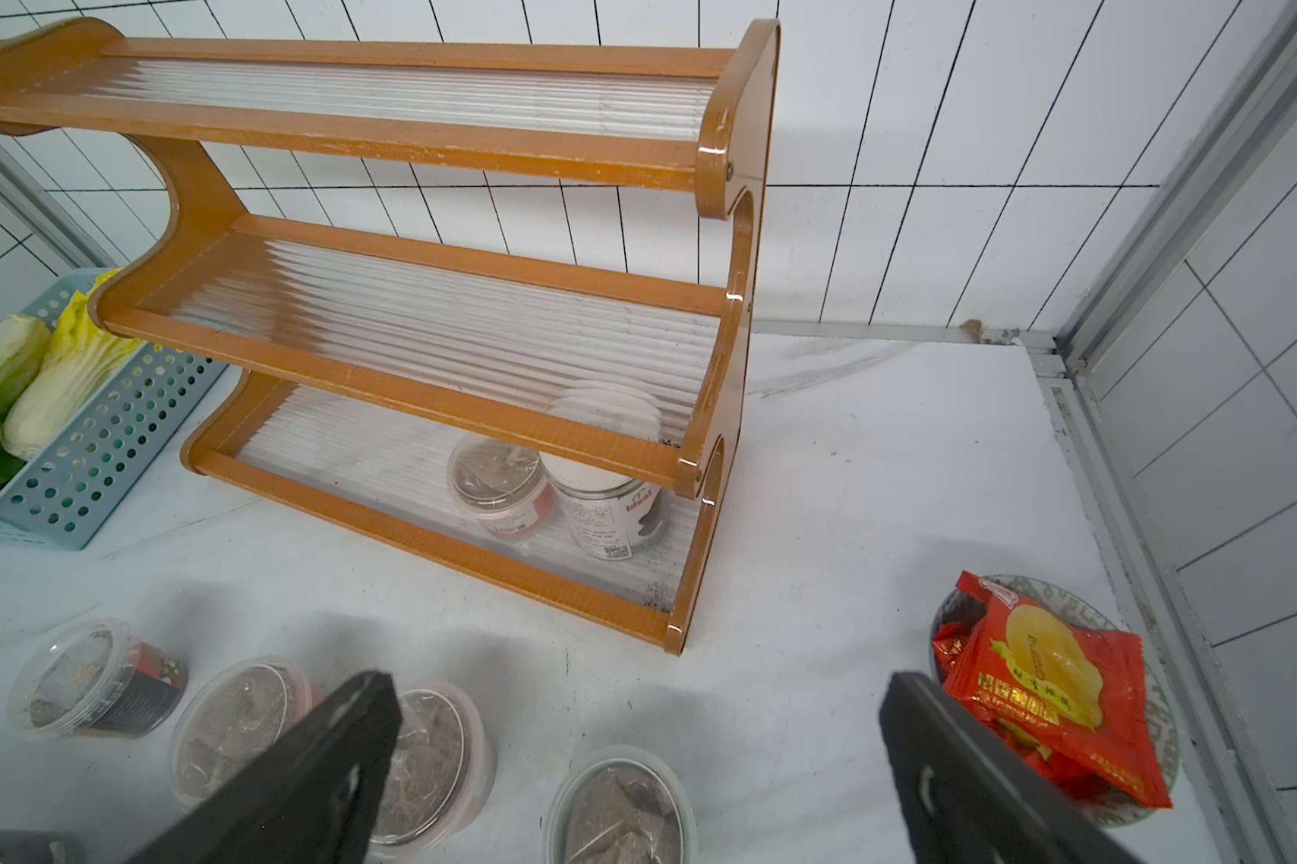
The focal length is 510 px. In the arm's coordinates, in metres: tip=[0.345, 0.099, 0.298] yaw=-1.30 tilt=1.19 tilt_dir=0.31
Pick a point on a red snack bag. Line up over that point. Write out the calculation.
Red snack bag: pixel (1051, 682)
Where the gripper would land: (676, 820)
Offset right in the image ~ 0.204 m
Offset up in the image ~ 0.055 m
Image right, in the arm's axes = (cos(yaw), sin(yaw)) = (cos(-1.30), sin(-1.30)) = (0.267, -0.964)
Image up, in the arm's axes = (-sin(yaw), cos(yaw)) = (0.964, 0.267)
Move = offset right * image right + offset up * image up = 0.204 * (0.267, -0.964) + 0.055 * (0.964, 0.267) = (0.107, -0.182) m
New position = tip + move = (0.345, 0.099) + (0.107, -0.182) = (0.452, -0.083) m
Length of the move = sqrt(0.107**2 + (-0.182)**2) = 0.211 m
Already lined up (within 0.02 m)? 0.211 >= 0.02, so no
